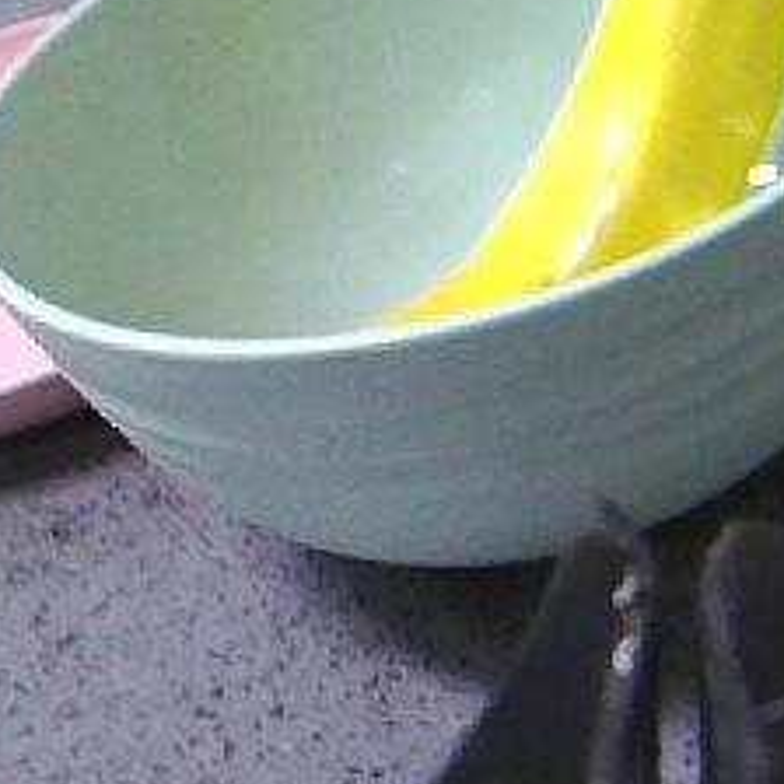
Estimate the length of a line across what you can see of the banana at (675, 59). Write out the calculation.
Actual span ≈ 4.4 cm
Opposite edges: (599, 16), (776, 116)
Span in pixels = sqrt((776 - 599)^2 + (116 - 16)^2) = 203 px
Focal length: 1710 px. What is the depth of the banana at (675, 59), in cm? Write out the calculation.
Distance = focal length * actual span / span in pixels = 1710 * 4.4 / 203 = 37.1 cm
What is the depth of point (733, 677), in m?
0.090
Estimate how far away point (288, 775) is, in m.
0.311
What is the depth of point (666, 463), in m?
0.290
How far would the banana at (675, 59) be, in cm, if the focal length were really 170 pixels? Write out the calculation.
Distance = focal length * actual span / span in pixels = 170 * 4.4 / 203 = 3.7 cm
